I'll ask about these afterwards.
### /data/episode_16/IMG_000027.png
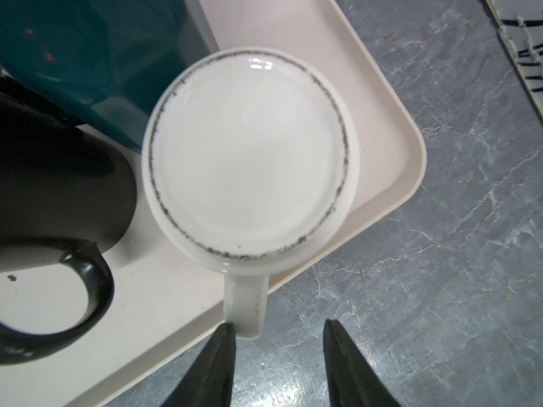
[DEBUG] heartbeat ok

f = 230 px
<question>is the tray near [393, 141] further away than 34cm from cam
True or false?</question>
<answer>False.</answer>
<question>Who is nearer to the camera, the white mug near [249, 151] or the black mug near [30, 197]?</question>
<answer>The white mug.</answer>
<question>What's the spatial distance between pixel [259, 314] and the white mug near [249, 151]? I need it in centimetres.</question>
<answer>5.6cm.</answer>
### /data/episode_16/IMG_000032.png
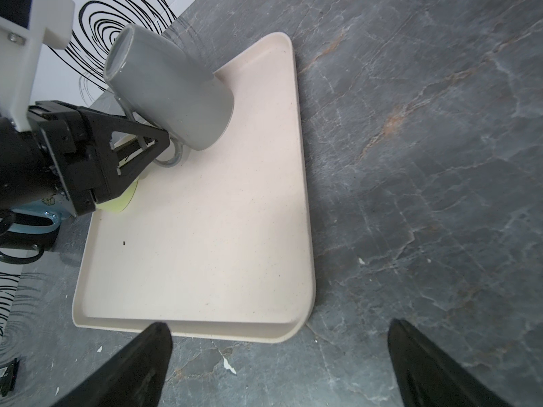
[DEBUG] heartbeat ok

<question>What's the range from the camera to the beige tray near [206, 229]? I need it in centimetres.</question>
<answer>23.7cm.</answer>
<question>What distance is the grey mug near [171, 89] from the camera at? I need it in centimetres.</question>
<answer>21.8cm.</answer>
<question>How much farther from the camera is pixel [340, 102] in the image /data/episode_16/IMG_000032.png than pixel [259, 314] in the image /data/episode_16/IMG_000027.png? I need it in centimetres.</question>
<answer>10.1cm.</answer>
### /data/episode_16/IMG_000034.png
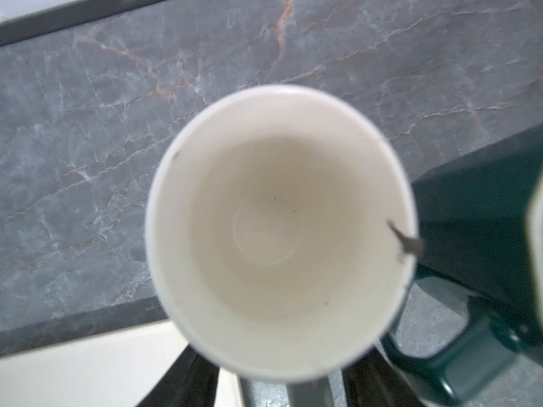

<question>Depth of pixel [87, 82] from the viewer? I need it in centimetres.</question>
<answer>18.9cm.</answer>
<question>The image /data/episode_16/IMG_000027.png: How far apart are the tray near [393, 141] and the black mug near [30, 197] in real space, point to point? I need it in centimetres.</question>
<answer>20.0cm.</answer>
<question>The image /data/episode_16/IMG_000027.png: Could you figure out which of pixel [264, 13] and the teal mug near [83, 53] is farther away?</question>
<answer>Pixel [264, 13].</answer>
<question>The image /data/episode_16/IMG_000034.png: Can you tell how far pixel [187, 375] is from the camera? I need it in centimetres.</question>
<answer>6.6cm.</answer>
